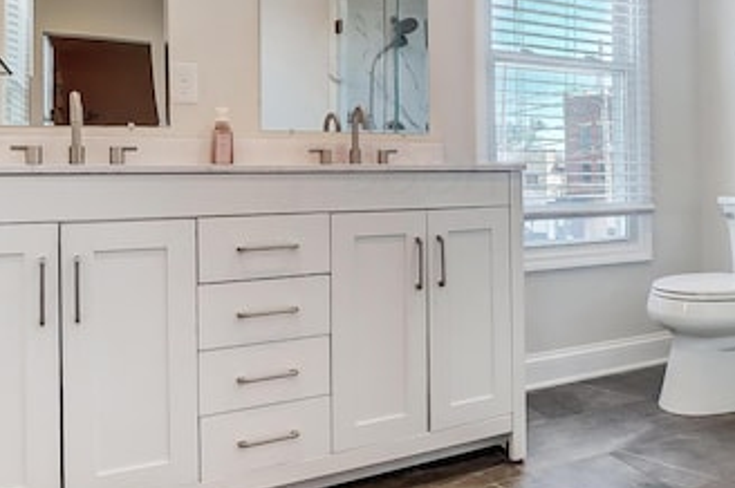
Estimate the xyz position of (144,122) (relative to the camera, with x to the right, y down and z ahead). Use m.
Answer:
(-0.64, -0.37, 2.18)

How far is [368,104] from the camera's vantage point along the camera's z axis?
7.90ft

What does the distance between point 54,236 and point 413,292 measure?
2.82 ft

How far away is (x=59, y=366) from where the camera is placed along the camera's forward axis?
1.68m

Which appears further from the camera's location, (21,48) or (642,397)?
(642,397)

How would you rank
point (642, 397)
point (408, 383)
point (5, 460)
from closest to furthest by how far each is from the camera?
1. point (5, 460)
2. point (408, 383)
3. point (642, 397)

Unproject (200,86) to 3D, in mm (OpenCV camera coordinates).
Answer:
(-494, -487, 2227)

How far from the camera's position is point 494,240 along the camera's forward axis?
2044 mm

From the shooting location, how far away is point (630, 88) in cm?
288

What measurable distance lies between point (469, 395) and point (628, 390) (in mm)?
965

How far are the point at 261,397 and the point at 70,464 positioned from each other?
1.34 feet

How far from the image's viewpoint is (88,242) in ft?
5.50

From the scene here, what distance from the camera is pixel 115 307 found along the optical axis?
171 cm

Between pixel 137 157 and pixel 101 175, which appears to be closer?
pixel 101 175

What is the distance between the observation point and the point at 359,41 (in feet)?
7.81

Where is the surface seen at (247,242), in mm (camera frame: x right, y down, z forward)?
(-279, -9, 1801)

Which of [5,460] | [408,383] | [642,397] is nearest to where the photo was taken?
[5,460]

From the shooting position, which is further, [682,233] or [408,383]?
[682,233]

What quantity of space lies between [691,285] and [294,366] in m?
1.38

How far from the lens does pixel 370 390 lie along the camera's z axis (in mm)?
1945

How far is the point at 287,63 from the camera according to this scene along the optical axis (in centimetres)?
231

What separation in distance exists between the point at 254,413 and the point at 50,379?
45 cm

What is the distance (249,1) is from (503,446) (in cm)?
159
